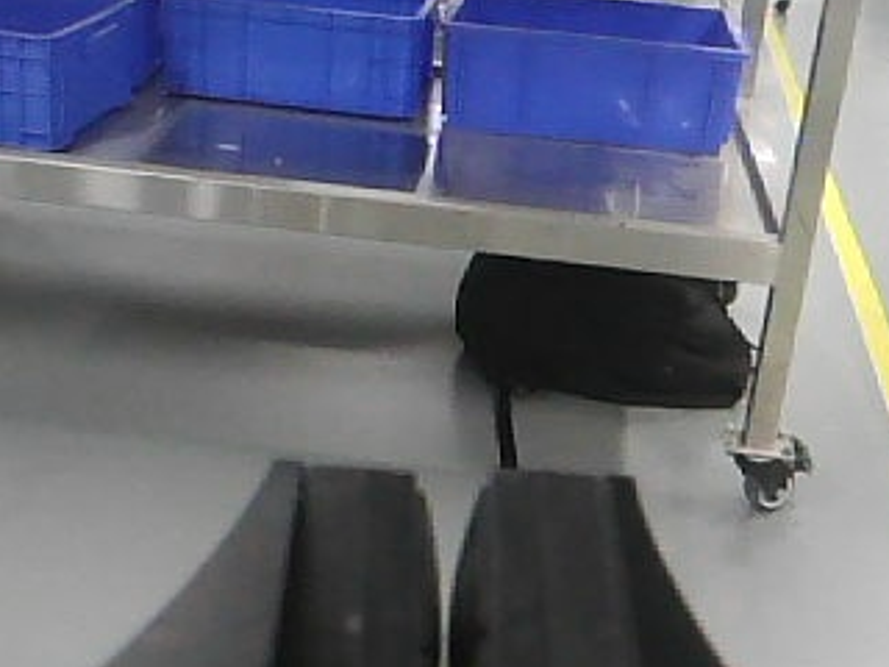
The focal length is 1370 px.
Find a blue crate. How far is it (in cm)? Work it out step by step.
Location: (254, 31)
Edge pixels: (164, 25), (432, 53)
Size in pixels = √((432 − 164)² + (53 − 25)²) = 269 px
True size ≈ 41.0 cm
Distance from the camera = focal length × true size / size in pixels = 1370 × 41.0 / 269 = 208.8 cm
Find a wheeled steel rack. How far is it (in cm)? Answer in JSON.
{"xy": [759, 245], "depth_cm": 169.7}
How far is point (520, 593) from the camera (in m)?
0.09
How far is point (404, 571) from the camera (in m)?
0.10
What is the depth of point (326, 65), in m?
2.09
